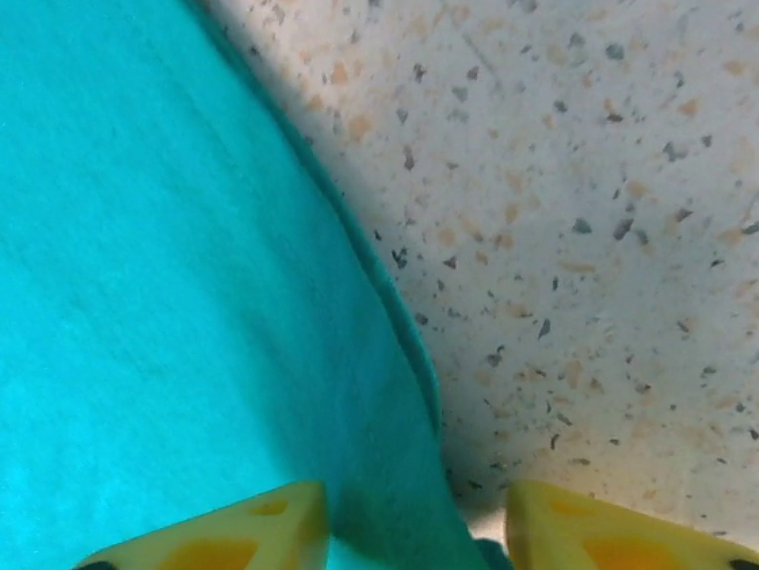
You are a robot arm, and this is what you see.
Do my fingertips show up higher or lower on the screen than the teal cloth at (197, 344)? lower
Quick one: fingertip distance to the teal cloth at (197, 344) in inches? about 2.3 inches
